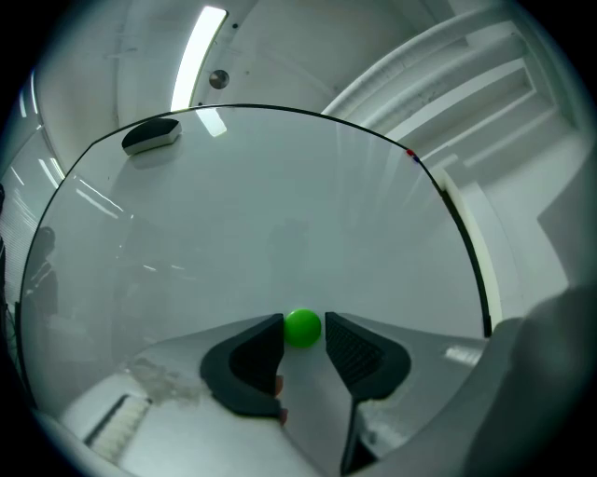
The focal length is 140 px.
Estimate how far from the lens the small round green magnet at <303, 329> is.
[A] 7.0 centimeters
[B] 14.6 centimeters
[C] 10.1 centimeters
[C]
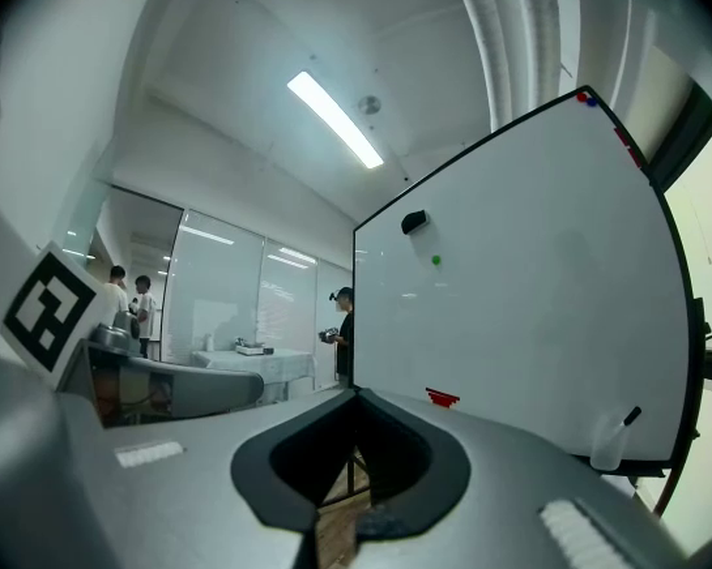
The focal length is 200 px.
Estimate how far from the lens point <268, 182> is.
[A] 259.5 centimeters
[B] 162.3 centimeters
[A]
